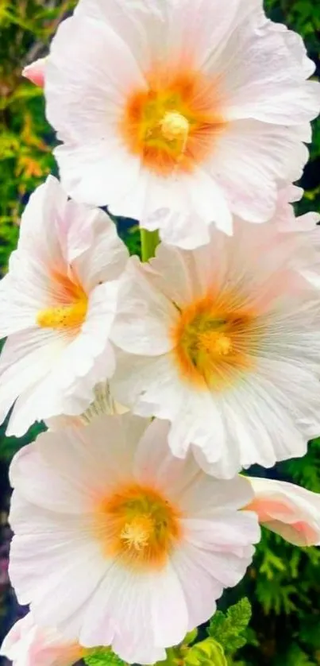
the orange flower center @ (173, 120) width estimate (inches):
1.5
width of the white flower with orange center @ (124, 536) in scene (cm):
9.3
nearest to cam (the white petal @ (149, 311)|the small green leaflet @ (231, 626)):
white petal
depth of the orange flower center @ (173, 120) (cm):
44.6
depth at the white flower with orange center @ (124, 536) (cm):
46.6
